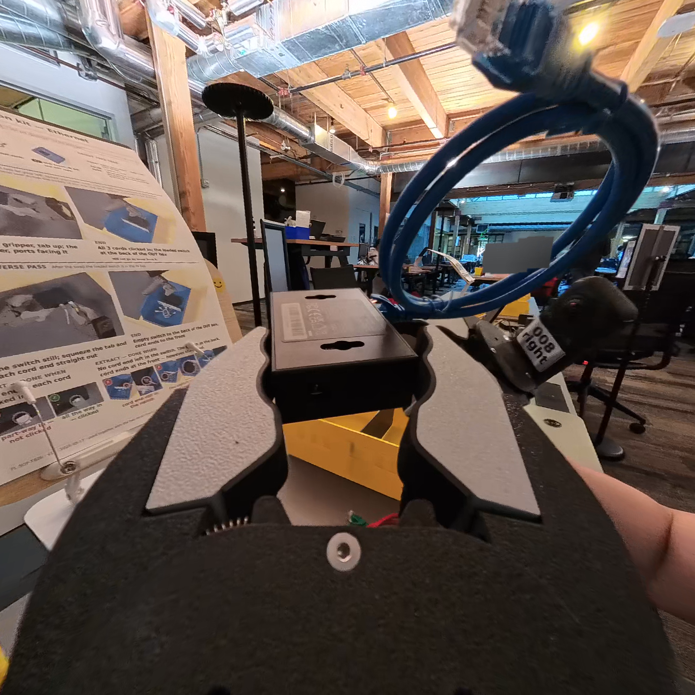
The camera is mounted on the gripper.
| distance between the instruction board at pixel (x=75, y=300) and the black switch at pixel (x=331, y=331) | 36 cm |
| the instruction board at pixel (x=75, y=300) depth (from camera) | 33 cm |
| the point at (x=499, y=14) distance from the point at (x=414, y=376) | 10 cm |
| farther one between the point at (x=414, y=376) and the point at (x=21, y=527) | the point at (x=21, y=527) |
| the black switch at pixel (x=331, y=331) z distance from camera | 12 cm |
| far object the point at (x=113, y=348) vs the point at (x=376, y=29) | the point at (x=376, y=29) |
